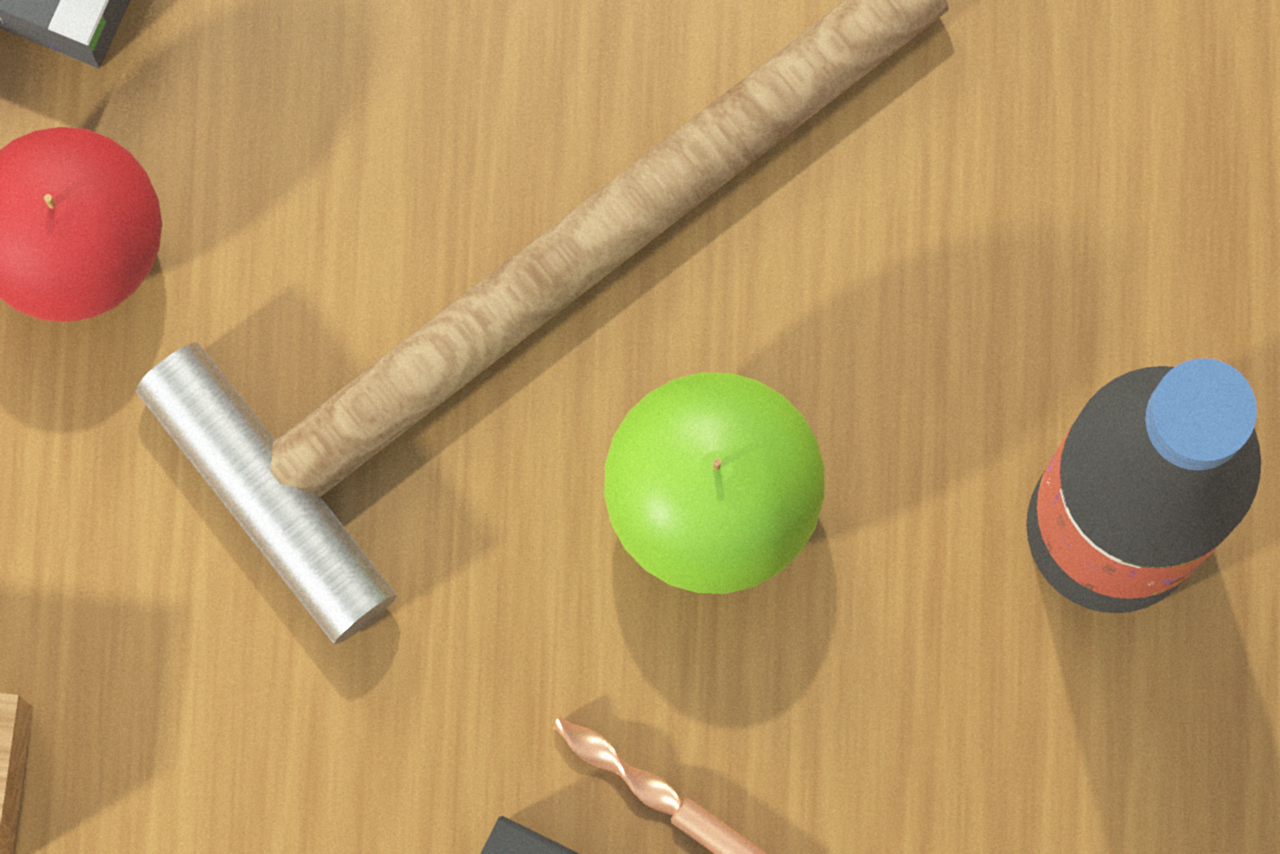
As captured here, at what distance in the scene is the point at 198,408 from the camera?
4.733 ft

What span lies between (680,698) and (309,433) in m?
0.15

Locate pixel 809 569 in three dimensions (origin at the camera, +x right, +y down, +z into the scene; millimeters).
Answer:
(58, 48, 1461)

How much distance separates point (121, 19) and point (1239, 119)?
15.33 inches

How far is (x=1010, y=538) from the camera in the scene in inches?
57.60

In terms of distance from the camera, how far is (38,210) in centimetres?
141.9

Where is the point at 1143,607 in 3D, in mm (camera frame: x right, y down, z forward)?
(171, 61, 1454)

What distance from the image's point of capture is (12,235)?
1.42 metres

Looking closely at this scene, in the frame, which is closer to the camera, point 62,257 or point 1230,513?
point 1230,513

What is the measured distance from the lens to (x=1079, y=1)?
1.50 meters

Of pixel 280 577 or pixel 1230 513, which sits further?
pixel 280 577

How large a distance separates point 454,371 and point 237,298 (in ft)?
0.28

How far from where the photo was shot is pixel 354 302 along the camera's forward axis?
1.48 meters

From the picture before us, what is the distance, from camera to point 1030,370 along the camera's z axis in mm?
1473

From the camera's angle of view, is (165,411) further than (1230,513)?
Yes

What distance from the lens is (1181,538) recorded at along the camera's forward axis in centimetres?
131.2

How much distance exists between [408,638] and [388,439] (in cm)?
6.8
